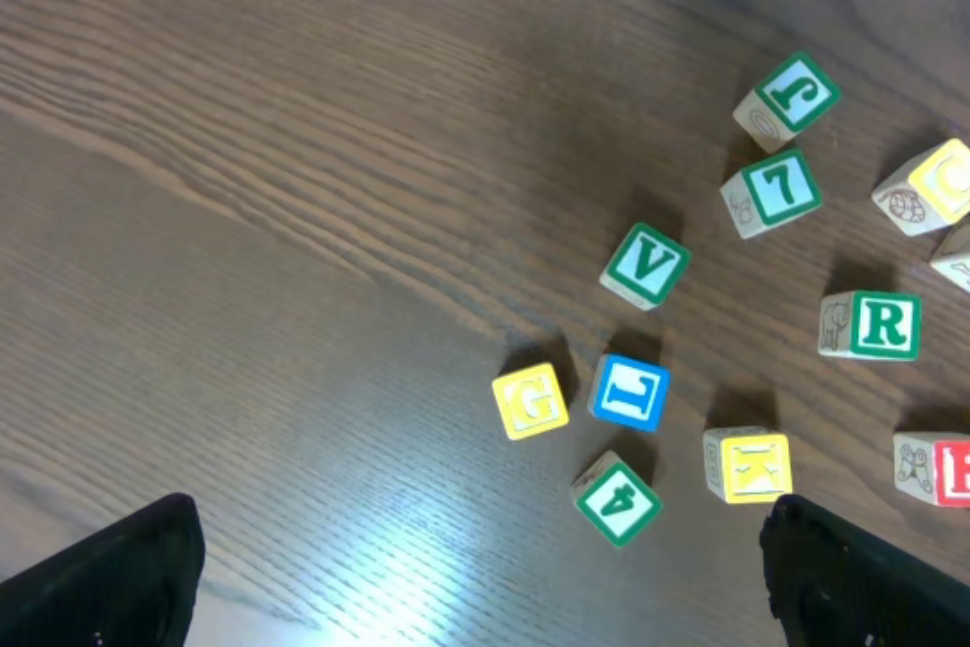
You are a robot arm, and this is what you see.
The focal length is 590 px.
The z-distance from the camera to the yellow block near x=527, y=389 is 276 millimetres.
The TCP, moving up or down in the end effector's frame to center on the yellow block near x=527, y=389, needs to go 77 millimetres down.
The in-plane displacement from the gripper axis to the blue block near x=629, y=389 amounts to 72 millimetres right and 74 millimetres down.
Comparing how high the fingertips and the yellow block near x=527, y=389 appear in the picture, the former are lower.
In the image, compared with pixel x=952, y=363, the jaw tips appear lower.
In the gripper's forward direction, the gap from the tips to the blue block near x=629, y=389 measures 160 millimetres.
